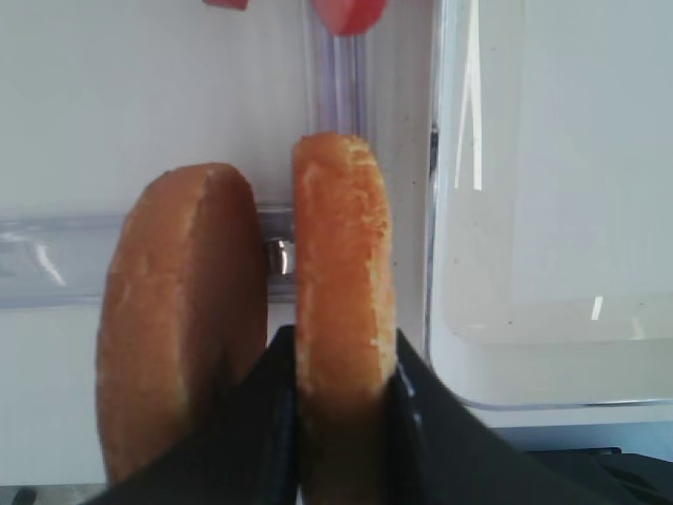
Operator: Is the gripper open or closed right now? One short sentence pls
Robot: The gripper looks closed on something between its fingers.
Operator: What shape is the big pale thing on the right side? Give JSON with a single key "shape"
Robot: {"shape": "rectangular with rounded corners"}
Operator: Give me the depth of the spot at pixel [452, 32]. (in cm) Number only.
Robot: 15.2
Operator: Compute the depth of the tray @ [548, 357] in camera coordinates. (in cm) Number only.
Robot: 19.9
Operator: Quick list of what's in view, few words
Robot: two orange-brown curved pieces, red pieces, pale trays, black gripper fingers
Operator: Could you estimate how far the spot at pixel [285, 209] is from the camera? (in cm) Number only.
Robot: 17.6
